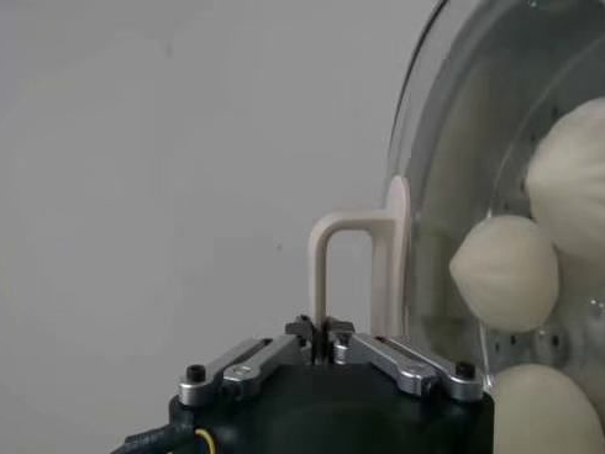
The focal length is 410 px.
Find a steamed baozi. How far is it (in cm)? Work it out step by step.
Position in the image: (504, 272)
Opposite edges: (482, 221), (535, 327)
Size in the image = sqrt((535 - 482)^2 + (327 - 221)^2) = 119 px
Actual size: about 7.3 cm
Depth = focal length * actual size / size in the image = 410 * 7.3 / 119 = 25.2 cm
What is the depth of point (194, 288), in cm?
51.8
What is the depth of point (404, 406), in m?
0.124
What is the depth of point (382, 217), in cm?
20.3
